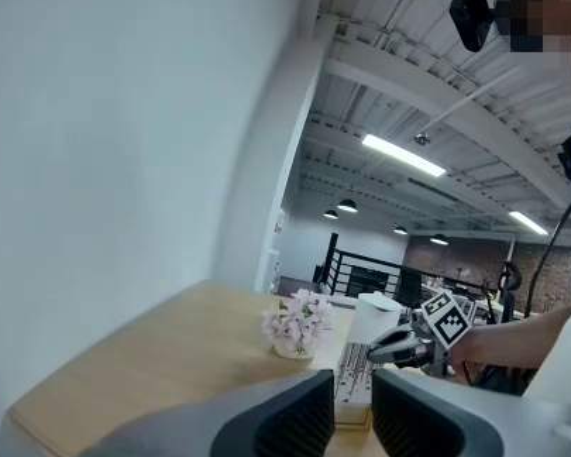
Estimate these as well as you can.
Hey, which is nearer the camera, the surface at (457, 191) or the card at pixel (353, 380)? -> card at pixel (353, 380)
